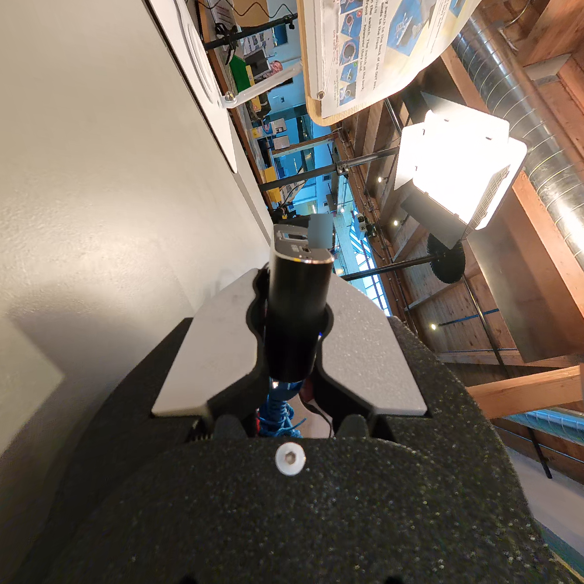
depth reading for the switch @ [295, 319] (cm): 9
the point at [124, 40] depth (cm): 15
viewer distance to the point at [110, 258] (cm): 10
distant one of the point at [86, 8], the point at [346, 531]: point at [86, 8]
excess range of the point at [163, 217] relative to the point at [468, 402] (cm): 8
